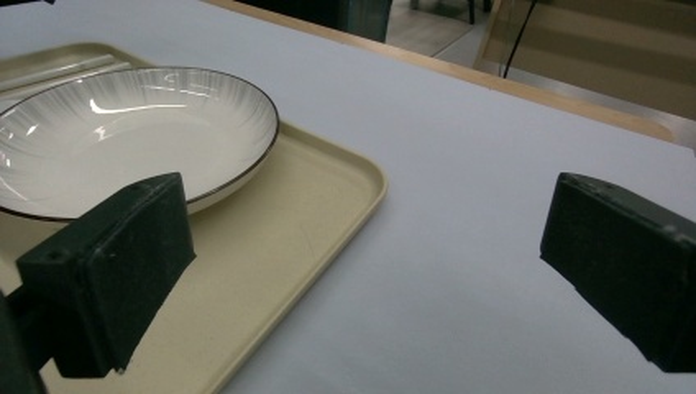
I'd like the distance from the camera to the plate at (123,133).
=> Around 28.2 cm.
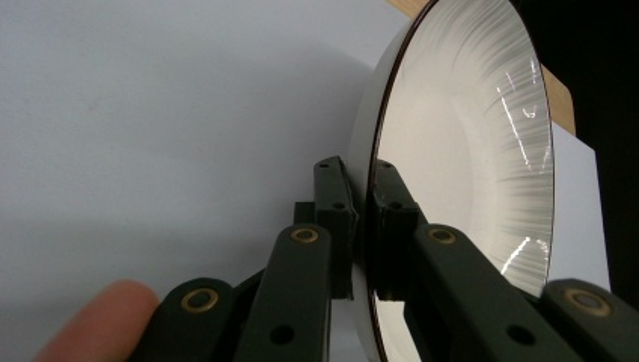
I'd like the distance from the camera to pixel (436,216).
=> Around 18.2 cm.
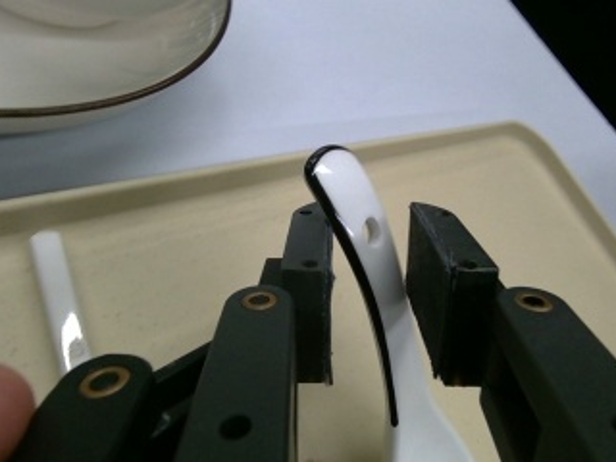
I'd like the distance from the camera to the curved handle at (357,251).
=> Around 8.9 cm.
